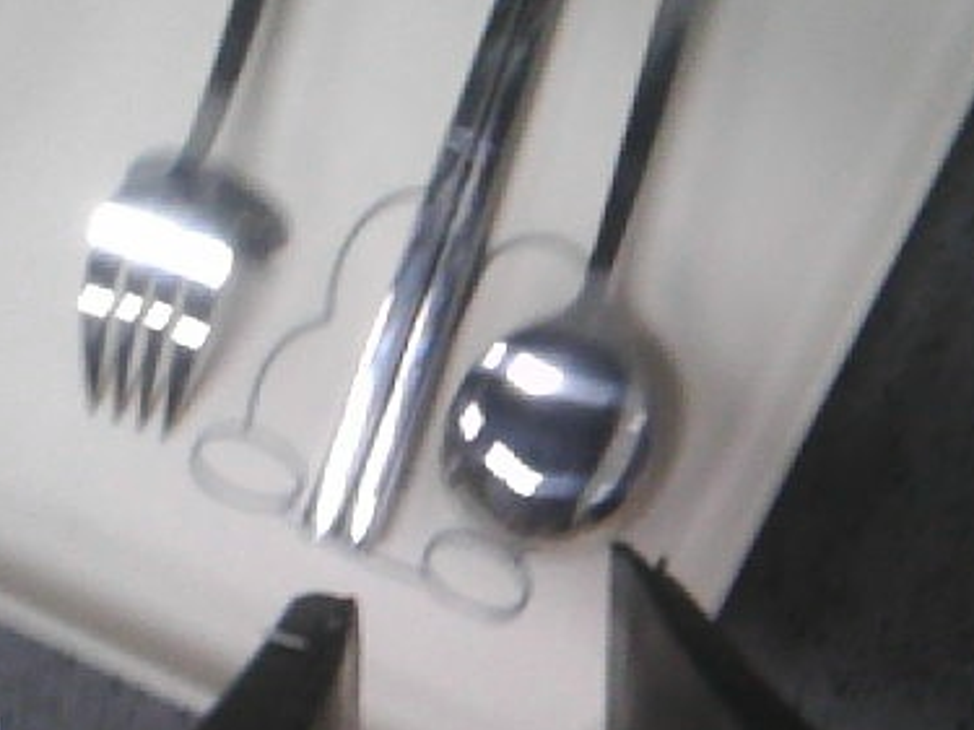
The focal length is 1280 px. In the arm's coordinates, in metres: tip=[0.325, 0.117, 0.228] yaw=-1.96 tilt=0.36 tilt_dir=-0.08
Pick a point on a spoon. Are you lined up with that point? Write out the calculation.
Spoon: pixel (557, 416)
Going straight down, the gripper lands at: (563, 504)
Error right in the picture ≈ 0.000 m
Error up in the picture ≈ 0.015 m
Picture right, in the arm's axes = (cos(yaw), sin(yaw)) = (cos(-1.96), sin(-1.96)) = (-0.379, -0.925)
Picture up, in the arm's axes = (-sin(yaw), cos(yaw)) = (0.925, -0.379)
Move = error right × picture right + error up × picture up = 0.000 × (-0.379, -0.925) + 0.015 × (0.925, -0.379) = (0.014, -0.006) m
Goal = tip + move = (0.325, 0.117) + (0.014, -0.006) = (0.339, 0.111) m
Length of the move = √(0.014² + (-0.006)²) = 0.015 m
Lined up (within 0.02 m)? 0.015 < 0.02, so yes
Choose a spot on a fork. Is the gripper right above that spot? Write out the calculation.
Fork: pixel (170, 240)
Going straight down, the gripper lands at: (563, 504)
Error right in the picture ≈ -0.070 m
Error up in the picture ≈ 0.048 m
Picture right, in the arm's axes = (cos(yaw), sin(yaw)) = (cos(-1.96), sin(-1.96)) = (-0.379, -0.925)
Picture up, in the arm's axes = (-sin(yaw), cos(yaw)) = (0.925, -0.379)
Move = error right × picture right + error up × picture up = -0.070 × (-0.379, -0.925) + 0.048 × (0.925, -0.379) = (0.071, 0.047) m
Goal = tip + move = (0.325, 0.117) + (0.071, 0.047) = (0.396, 0.164) m
Length of the move = √(0.071² + 0.047²) = 0.085 m
Lined up (within 0.02 m)? 0.085 ≥ 0.02, so no
